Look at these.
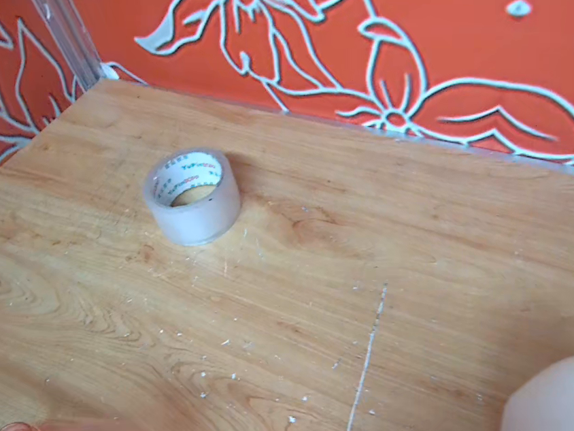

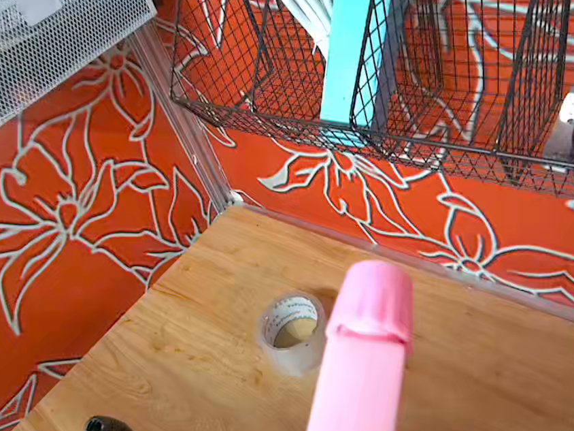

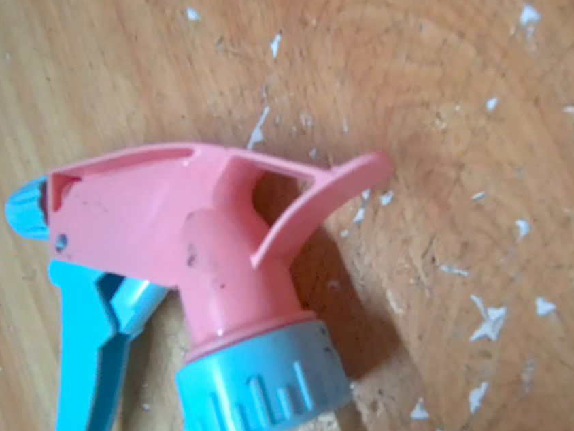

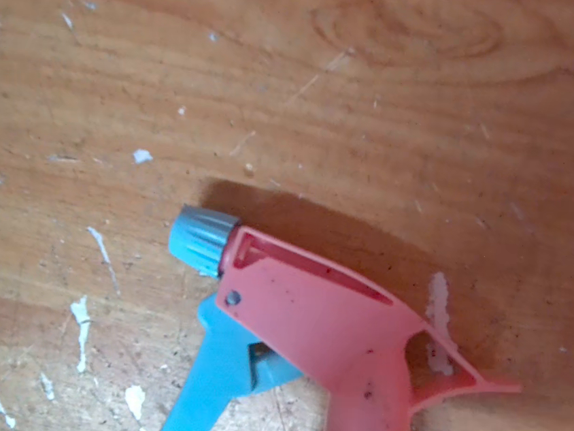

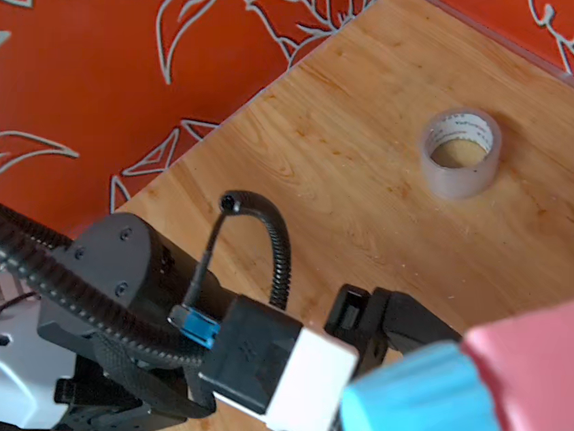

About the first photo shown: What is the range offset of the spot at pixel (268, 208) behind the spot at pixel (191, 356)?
It's 10.7 cm farther away.
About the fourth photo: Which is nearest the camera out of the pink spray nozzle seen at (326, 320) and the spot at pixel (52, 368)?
The pink spray nozzle seen at (326, 320).
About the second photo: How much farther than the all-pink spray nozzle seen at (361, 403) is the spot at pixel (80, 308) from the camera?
Around 70.0 cm deeper.
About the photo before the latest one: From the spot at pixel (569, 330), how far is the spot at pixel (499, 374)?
Estimated: 2.1 cm.
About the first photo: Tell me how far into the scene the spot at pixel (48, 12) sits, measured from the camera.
Its depth is about 72.1 cm.
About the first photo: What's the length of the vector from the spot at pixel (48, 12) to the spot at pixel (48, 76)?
It comes to 8.4 cm.
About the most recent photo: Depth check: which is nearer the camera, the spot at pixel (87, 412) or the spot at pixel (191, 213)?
The spot at pixel (87, 412) is closest.
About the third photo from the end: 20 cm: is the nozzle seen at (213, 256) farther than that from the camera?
No.
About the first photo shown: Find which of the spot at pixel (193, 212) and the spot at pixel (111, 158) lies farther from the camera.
Probably the spot at pixel (111, 158).
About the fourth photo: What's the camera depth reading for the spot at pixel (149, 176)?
About 13.0 cm from the camera.
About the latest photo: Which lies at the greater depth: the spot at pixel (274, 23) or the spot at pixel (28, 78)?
The spot at pixel (274, 23) is further.
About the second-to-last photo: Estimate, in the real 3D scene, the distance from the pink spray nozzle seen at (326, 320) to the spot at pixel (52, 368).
Estimated: 8.8 cm.
